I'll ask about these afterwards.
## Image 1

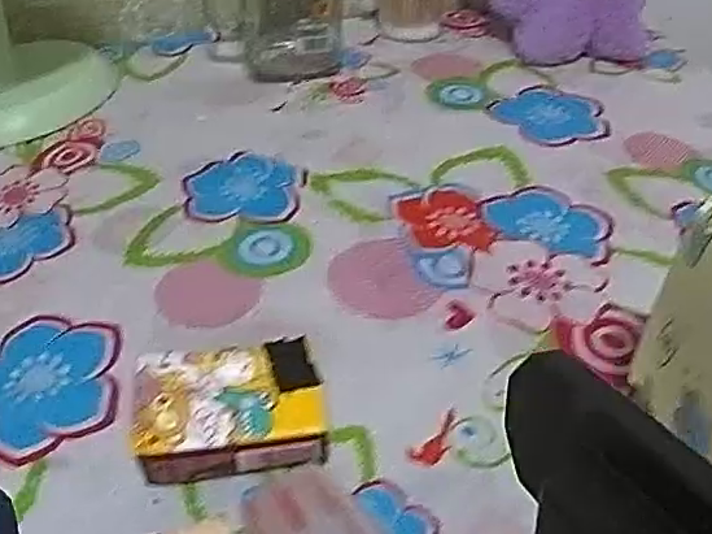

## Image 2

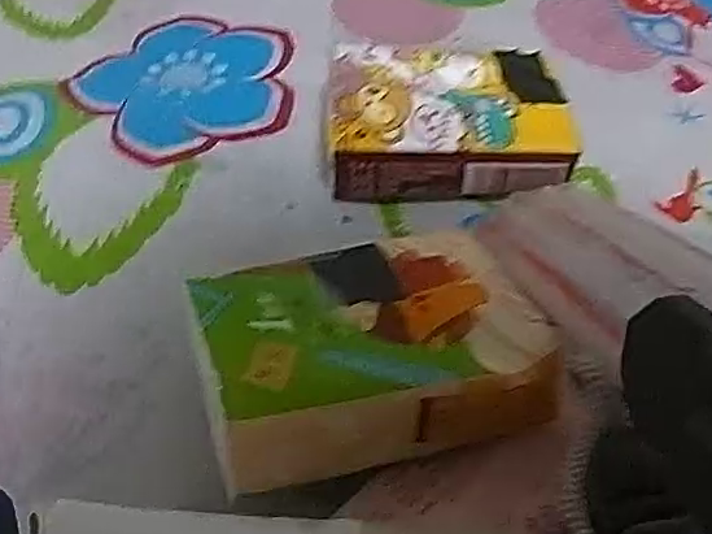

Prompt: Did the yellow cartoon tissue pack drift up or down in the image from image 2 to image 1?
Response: down

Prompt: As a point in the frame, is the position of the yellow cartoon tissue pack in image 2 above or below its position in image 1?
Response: above

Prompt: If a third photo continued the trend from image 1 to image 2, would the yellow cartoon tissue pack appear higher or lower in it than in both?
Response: higher

